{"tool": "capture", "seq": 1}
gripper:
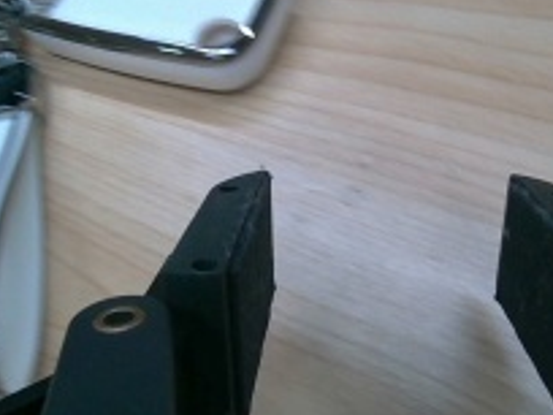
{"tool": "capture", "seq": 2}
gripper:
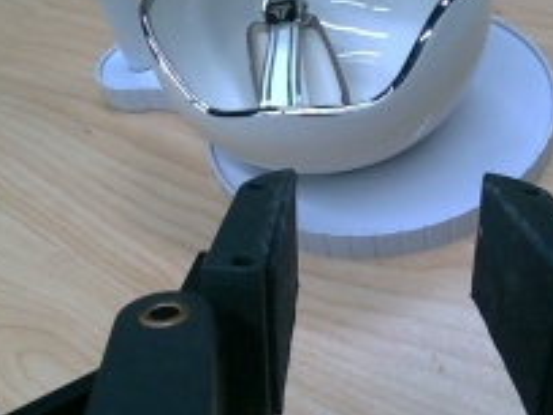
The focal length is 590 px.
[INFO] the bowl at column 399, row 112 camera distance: 200 mm
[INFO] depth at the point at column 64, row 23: 432 mm
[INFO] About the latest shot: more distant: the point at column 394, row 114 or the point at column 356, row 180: the point at column 356, row 180
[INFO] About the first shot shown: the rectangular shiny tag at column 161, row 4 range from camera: 153 mm
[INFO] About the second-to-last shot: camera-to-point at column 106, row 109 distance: 155 mm
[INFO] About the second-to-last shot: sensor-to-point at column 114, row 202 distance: 140 mm
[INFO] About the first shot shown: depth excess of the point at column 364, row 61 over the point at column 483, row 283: 34 mm
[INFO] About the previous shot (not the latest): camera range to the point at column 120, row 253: 133 mm
